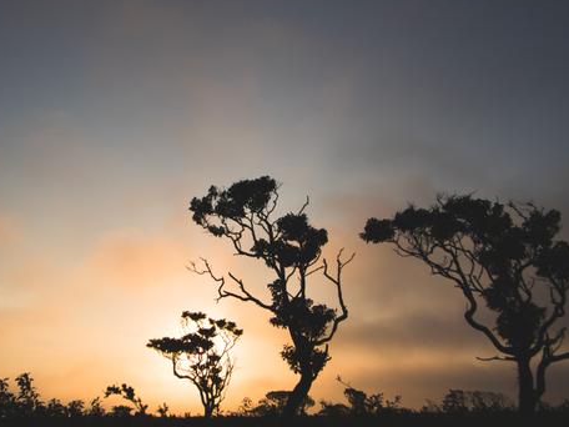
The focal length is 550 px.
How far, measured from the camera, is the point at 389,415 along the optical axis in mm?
13809

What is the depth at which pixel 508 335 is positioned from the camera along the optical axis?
30.4 metres

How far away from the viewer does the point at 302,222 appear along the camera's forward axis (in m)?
32.3

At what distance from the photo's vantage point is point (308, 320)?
1263 inches

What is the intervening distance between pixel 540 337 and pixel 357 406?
17.4m

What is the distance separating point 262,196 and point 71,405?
2285 cm

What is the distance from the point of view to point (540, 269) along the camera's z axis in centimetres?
3130

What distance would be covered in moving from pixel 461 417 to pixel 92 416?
8449mm

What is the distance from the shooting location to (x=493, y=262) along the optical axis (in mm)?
31881

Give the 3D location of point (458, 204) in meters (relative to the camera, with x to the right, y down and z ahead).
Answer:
(10.11, -0.41, 33.05)

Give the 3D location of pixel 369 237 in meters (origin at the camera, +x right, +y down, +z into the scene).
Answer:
(5.26, 1.69, 35.05)

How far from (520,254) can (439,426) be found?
72.3 ft

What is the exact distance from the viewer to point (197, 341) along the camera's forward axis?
165 ft

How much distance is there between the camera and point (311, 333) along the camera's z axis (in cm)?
3205

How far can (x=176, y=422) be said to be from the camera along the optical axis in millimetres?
11587

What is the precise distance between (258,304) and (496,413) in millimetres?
19983

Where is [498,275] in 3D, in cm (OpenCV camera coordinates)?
(1192, 362, 3169)
